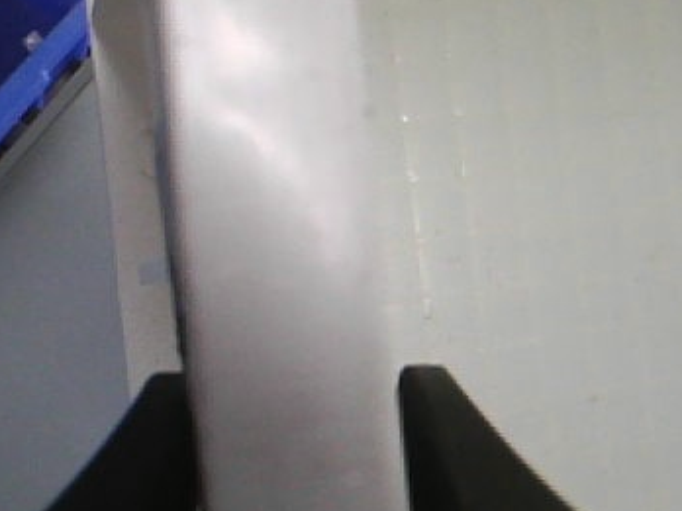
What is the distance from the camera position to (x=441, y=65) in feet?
0.983

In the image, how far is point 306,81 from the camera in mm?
84

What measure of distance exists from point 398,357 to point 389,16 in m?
0.104

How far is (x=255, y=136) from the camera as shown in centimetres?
8.4

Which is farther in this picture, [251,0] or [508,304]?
[508,304]

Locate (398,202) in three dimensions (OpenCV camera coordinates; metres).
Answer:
(0.018, -0.016, 0.300)

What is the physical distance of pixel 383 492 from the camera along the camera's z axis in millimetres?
90

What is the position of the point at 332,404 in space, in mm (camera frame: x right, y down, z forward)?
(-1, 13, 87)

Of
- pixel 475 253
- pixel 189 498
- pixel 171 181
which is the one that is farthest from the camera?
pixel 475 253

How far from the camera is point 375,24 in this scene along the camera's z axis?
0.296 m

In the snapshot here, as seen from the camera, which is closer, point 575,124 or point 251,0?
point 251,0

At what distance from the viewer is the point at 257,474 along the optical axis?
0.088m

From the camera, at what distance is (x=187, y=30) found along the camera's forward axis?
8.3 cm

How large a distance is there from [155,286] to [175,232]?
9.4cm

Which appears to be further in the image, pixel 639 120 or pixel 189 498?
pixel 639 120

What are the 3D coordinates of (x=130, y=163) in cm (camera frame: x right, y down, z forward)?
(-3.8, -1.7, 17.4)

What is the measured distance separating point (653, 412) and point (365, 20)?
0.153 m

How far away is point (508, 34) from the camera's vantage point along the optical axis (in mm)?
304

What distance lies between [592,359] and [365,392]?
0.238 meters

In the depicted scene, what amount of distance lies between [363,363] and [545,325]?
23.1cm

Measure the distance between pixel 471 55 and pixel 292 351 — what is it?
0.231 m

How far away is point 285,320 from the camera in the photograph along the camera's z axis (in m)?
0.086

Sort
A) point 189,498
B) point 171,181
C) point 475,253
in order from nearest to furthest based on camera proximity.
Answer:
point 171,181 → point 189,498 → point 475,253
